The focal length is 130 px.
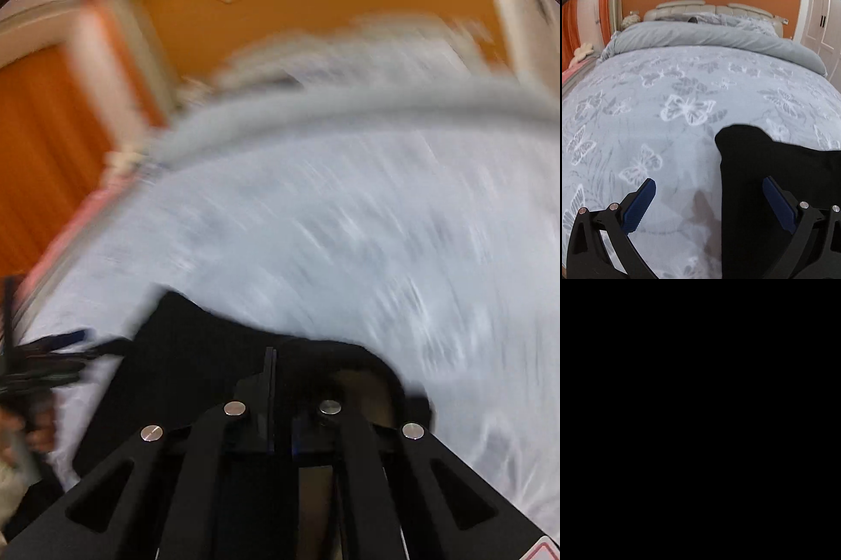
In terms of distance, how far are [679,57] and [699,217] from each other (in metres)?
0.584

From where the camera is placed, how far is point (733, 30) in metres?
0.621

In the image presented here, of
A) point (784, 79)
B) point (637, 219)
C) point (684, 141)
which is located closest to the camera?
point (637, 219)

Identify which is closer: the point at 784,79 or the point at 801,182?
the point at 801,182

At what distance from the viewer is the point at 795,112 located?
0.928 feet

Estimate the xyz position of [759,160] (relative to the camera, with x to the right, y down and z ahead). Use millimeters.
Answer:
(72, 26, 150)

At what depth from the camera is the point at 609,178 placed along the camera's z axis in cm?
17.2

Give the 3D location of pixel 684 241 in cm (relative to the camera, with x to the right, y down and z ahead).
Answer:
(-2.3, 12.6, 12.7)

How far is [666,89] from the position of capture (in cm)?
32.2

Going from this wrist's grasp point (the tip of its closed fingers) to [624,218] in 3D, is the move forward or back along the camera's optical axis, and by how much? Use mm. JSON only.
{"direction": "back", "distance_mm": 72}

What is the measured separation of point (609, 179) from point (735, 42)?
0.884 m

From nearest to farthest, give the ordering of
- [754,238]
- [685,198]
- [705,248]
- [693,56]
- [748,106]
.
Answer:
[754,238] < [705,248] < [685,198] < [748,106] < [693,56]

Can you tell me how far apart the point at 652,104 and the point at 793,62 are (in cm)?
94.6

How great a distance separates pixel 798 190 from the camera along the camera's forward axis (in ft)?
0.411

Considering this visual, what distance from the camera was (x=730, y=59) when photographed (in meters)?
0.494

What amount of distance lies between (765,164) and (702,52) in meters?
0.616

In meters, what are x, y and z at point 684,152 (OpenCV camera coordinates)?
(-0.028, 0.021, 0.207)

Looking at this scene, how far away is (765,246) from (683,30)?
100.0 cm

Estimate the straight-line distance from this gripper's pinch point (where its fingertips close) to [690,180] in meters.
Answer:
0.058

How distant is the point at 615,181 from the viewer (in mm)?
170

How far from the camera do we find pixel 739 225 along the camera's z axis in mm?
110

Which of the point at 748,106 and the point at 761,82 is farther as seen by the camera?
the point at 761,82

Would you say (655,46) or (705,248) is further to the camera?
(655,46)

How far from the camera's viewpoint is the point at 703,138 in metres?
0.225

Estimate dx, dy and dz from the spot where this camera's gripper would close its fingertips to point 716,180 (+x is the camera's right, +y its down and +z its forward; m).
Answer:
(0.014, 0.023, 0.049)

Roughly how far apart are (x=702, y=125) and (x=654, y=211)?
167mm

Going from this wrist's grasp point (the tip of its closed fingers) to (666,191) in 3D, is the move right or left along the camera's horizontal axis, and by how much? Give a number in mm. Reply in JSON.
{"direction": "left", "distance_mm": 55}
